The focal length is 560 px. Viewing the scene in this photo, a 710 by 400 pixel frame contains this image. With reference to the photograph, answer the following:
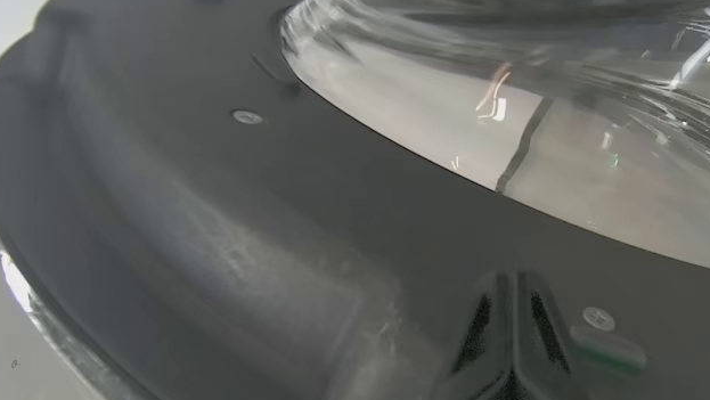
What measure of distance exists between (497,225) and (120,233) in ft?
0.274

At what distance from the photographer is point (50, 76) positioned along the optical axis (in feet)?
0.542

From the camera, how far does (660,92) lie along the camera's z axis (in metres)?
0.163

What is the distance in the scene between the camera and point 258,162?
0.135 meters

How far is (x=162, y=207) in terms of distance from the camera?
0.129m

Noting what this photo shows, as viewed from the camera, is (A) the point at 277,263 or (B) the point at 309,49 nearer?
(A) the point at 277,263

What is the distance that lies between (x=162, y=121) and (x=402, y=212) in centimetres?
6.0

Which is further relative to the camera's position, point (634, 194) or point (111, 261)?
point (634, 194)

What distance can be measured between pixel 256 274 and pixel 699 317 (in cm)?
10.7

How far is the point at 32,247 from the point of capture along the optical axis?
12.9 cm

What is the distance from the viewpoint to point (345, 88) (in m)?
0.180

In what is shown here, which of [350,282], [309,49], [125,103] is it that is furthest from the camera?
[309,49]

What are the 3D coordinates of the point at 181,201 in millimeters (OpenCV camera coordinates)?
(-35, 0, 128)

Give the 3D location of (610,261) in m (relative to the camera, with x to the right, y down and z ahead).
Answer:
(0.067, 0.017, 0.138)

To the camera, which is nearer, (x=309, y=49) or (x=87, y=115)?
(x=87, y=115)

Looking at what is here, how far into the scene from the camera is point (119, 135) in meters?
0.143

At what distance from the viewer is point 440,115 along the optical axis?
0.556 feet

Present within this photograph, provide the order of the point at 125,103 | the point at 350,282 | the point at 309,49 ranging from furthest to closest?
the point at 309,49 > the point at 125,103 > the point at 350,282

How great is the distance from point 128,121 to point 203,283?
0.154 ft

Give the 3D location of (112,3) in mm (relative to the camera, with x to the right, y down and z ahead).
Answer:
(-72, -60, 191)

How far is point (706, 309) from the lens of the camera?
12.9 centimetres

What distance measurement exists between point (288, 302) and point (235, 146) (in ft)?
0.141

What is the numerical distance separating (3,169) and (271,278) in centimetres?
7.0
